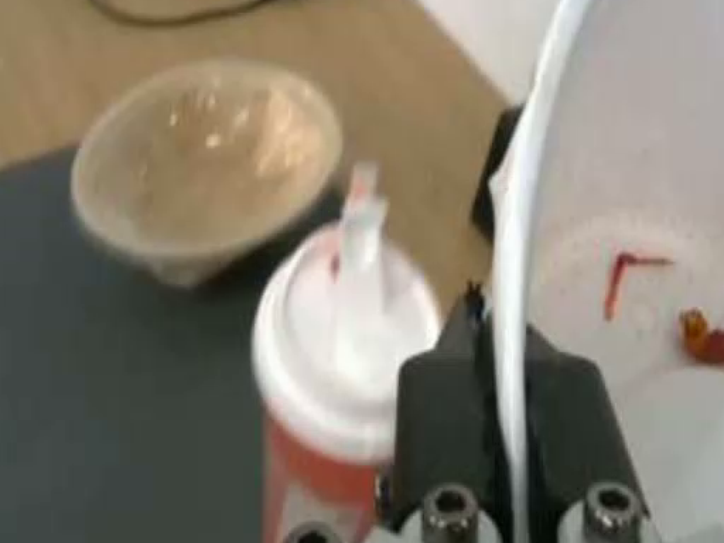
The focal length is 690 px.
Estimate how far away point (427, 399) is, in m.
0.112
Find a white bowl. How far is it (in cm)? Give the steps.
Position in the image: (224, 147)
Opposite edges: (88, 235), (317, 89)
Apparent size = sqrt((317 - 88)**2 + (235 - 89)**2) = 272 px
Real size ~ 20.9 cm
Distance = focal length * real size / apparent size = 690 * 20.9 / 272 = 53.0 cm
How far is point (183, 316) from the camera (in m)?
0.510
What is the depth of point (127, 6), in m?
0.683
